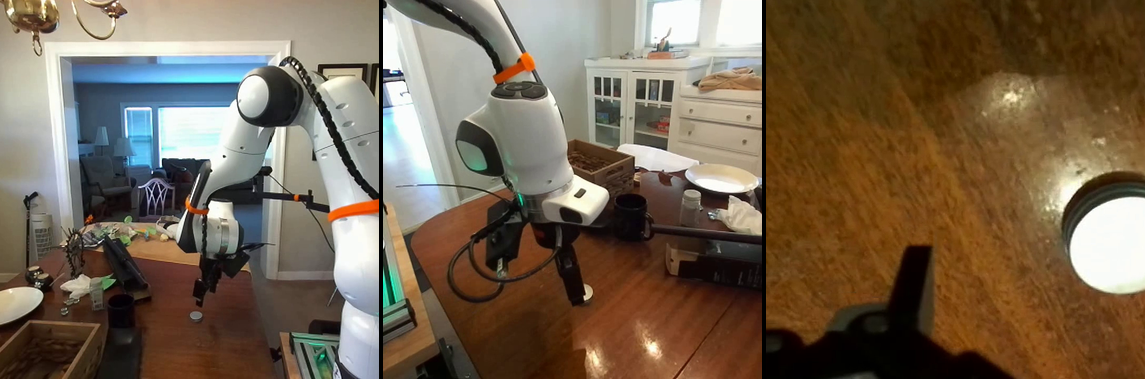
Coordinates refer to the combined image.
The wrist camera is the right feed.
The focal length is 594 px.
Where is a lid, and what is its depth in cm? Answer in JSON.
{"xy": [1125, 246], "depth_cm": 21.6}
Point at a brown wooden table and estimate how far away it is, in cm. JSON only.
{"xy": [779, 151], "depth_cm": 21.1}
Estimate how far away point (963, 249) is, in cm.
22.9
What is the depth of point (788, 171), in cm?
21.4
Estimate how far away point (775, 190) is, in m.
0.218
